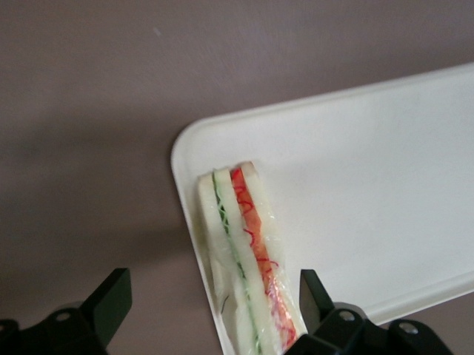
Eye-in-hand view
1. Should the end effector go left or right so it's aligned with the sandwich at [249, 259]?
right
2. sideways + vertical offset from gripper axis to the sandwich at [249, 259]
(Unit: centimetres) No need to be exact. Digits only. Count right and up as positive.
(2, -2)
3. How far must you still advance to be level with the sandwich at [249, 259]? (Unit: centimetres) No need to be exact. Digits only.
6
